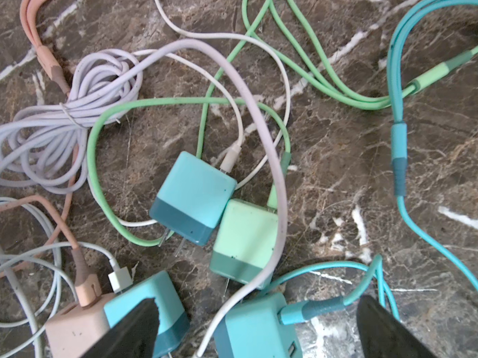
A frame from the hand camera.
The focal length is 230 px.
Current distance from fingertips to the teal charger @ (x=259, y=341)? 2.1 inches.
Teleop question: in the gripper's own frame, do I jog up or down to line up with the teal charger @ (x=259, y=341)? Down.
